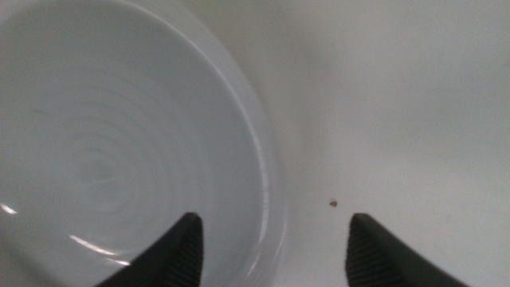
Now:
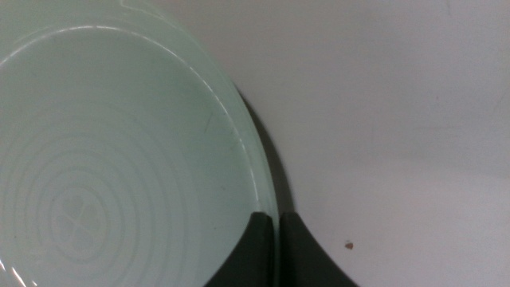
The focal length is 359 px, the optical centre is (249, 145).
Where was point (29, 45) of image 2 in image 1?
out of view
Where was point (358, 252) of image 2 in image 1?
[342, 210]
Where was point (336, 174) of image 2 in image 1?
[327, 134]
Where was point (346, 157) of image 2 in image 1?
[337, 118]
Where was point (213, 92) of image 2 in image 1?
[202, 47]
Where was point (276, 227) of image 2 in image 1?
on the gripper
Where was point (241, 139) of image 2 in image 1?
[232, 99]
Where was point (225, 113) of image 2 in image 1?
[216, 70]
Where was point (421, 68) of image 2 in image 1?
[422, 28]
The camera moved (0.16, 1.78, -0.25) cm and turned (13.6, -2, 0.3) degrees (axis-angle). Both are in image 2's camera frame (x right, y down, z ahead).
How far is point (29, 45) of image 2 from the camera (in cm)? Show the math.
In image 1: out of view, so can't triangulate
Depth ~ 17.4 cm
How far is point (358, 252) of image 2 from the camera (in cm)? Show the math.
In image 1: (342, 210)
Lens distortion: small
Without the rotation = (342, 210) rotated by (-13.6, 2, -0.3) degrees = (364, 304)
Disparity in y = 304 - 252 = 52 px
Pixels from centre = 304 - 145 = 159 px
Depth = (focal length * move down - pixels from centre * move ahead) / disparity = (359 * 1.78 - 159 * (-0.25)) / 52 = (639.02 - (-39.75)) / 52 = 678.77 / 52 = 13.1 cm
